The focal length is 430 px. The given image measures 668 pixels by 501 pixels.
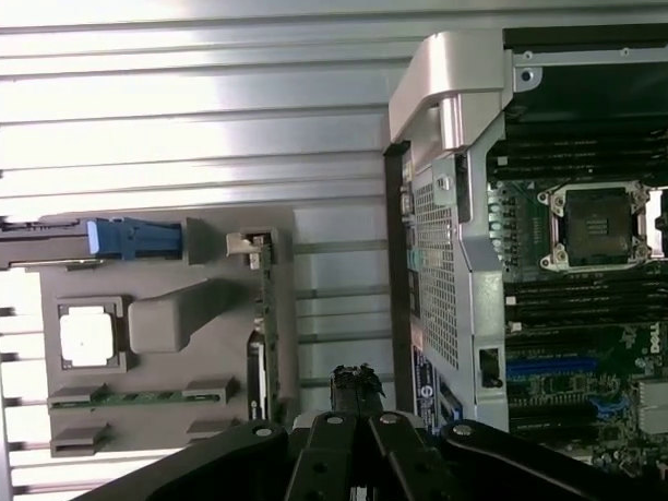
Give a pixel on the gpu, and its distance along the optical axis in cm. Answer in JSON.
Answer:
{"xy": [266, 338], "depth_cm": 29.7}

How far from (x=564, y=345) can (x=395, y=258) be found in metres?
0.17

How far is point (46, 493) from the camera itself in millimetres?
378

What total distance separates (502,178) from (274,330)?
0.23 metres

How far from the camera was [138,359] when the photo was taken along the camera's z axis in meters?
0.37

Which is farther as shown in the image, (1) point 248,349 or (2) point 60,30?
(2) point 60,30

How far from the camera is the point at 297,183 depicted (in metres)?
0.38

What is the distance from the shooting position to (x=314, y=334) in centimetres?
38.0

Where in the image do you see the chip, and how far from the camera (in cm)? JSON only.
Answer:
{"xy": [87, 341], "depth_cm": 35.3}

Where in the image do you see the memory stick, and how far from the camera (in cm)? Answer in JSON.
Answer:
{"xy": [134, 398], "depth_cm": 35.7}

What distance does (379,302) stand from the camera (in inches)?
14.96

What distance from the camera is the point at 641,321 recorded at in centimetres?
36.3

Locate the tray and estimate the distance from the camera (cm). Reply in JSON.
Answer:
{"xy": [162, 322], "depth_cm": 23.1}

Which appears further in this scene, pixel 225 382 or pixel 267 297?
pixel 225 382

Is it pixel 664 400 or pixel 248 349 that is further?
pixel 664 400

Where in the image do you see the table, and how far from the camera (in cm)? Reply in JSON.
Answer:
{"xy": [205, 120], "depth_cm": 37.4}

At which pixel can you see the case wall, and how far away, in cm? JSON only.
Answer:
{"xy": [445, 284], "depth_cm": 25.7}

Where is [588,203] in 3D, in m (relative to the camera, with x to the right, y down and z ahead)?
(0.218, -0.040, 0.364)

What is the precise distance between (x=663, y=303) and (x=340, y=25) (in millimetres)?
369

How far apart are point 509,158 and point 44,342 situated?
16.83 inches

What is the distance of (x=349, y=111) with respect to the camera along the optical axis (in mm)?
376

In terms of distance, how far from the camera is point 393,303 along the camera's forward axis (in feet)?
1.20

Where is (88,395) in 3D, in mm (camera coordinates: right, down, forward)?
(-199, 118, 345)
